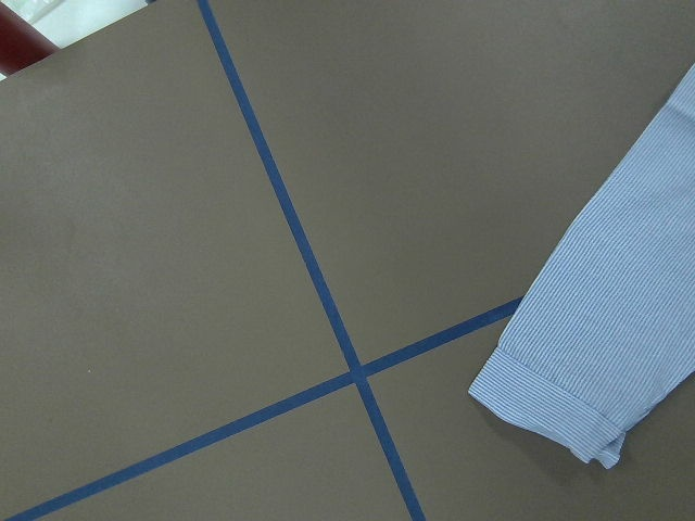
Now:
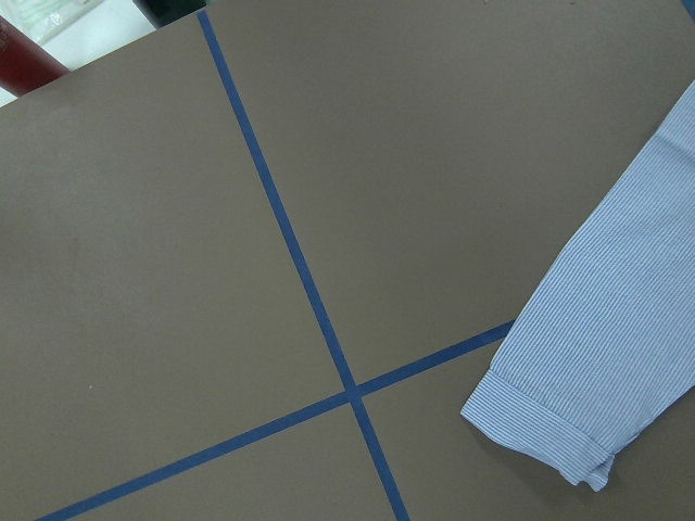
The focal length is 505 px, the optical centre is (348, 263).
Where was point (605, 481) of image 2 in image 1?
[617, 458]
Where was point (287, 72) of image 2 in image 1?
[285, 45]
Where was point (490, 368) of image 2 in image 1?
[498, 346]
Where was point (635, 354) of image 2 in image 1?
[647, 329]
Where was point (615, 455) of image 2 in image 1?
[626, 432]
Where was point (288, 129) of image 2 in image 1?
[287, 105]
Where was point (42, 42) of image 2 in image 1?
[33, 21]
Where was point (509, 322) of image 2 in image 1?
[518, 299]
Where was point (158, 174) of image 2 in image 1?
[154, 152]
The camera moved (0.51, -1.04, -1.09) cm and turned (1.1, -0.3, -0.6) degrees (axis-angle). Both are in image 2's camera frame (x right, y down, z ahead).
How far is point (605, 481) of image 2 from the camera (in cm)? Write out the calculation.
Match in image 1: (617, 458)
Lens distortion: small
With the camera's turn undone = (617, 458) rotated by (-1.1, 0.3, 0.6) degrees = (620, 473)
Shift in x = 620 − 605 = 15 px
Pixels from centre = 620 − 348 = 272 px
Depth = (focal length × move right − pixels from centre × move ahead) / shift = (505 × 0.51 − 272 × (-1.09)) / 15 = (257.55 − (-296.48)) / 15 = 554.03 / 15 = 36.9 cm
